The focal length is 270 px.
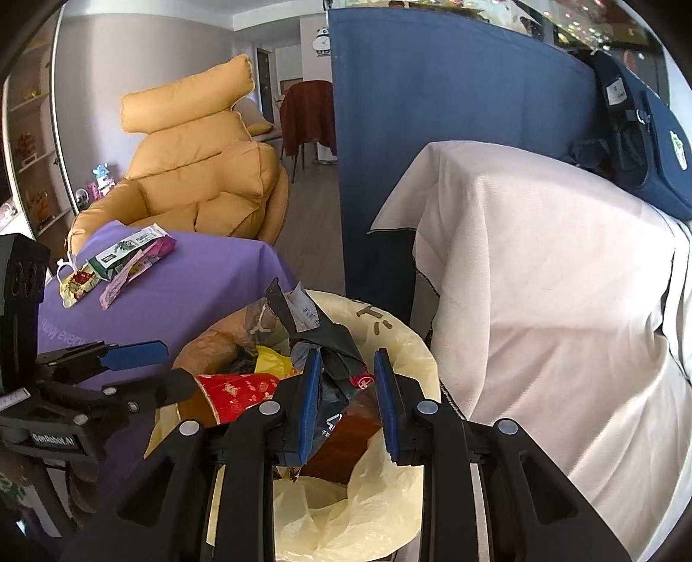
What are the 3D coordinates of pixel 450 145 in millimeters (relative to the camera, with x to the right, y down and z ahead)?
(152, -215, 330)

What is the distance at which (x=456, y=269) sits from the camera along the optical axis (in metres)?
0.255

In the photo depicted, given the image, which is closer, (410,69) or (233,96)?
(410,69)

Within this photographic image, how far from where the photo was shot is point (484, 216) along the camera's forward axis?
0.752ft

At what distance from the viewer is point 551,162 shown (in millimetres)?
280

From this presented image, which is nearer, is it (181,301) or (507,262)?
(507,262)

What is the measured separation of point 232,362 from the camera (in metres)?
0.244

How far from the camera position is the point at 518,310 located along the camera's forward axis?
1.004 feet

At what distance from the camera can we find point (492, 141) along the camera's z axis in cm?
39.4

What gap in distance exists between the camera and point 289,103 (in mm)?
1637

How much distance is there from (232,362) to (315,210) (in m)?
1.748

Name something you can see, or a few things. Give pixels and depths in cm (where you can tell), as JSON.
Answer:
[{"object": "purple-clothed table", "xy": [207, 281], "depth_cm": 34.1}, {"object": "black wrapper", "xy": [329, 345], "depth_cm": 12.7}, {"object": "blue partition", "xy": [431, 108], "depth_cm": 37.6}, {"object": "navy bag", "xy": [640, 143]}, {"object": "yellow armchair", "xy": [204, 164], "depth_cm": 85.7}]

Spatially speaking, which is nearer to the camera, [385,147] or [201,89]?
[385,147]

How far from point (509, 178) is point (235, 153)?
665 mm

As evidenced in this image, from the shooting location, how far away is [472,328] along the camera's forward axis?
252mm

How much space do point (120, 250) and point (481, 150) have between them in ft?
1.899

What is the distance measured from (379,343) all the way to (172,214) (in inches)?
31.78

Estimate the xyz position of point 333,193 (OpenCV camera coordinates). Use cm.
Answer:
(-11.3, -80.9, 210.2)
